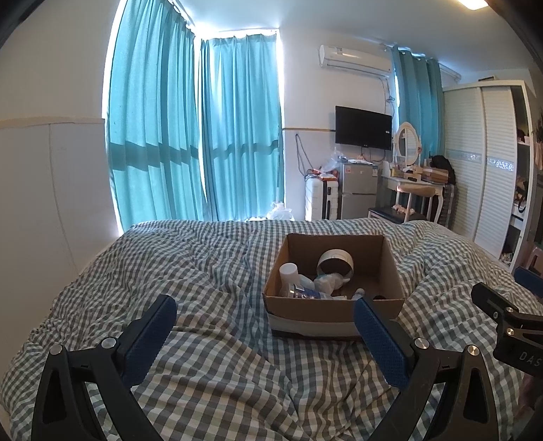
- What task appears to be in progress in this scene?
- The robot appears to be preparing to handle the items in the open container.
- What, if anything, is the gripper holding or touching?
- The gripper does not appear to be holding anything.
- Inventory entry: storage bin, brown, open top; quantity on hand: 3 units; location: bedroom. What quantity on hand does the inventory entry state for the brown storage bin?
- The inventory entry states a quantity on hand of 3 units.
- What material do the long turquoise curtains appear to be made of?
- Fabric
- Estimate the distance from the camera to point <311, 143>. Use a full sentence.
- The depth at point <311, 143> is 2290mm.
